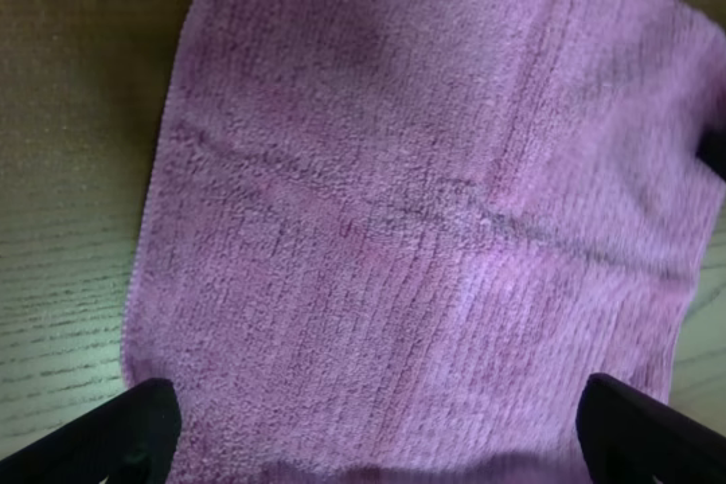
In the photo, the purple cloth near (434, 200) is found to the right of the gripper.
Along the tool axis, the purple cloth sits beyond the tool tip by 113 millimeters.
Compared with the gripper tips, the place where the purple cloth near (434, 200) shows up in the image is higher.
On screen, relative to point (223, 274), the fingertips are lower.
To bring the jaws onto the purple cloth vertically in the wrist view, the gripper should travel 3 millimeters up.
